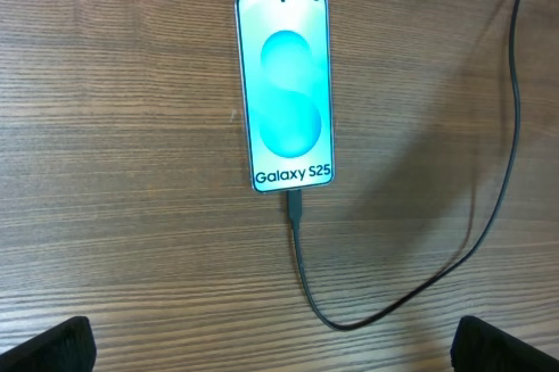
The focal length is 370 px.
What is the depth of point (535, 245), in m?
0.415
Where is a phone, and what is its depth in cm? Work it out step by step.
Position in the image: (281, 24)
Edge pixels: (244, 96), (330, 92)
Apparent size = √((330 − 244)² + (96 − 92)²) = 86 px
Physical size ≈ 6.9 cm
Distance from the camera = focal length × physical size ÷ apparent size = 370 × 6.9 ÷ 86 = 29.7 cm
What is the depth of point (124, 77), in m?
0.256
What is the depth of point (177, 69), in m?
0.265
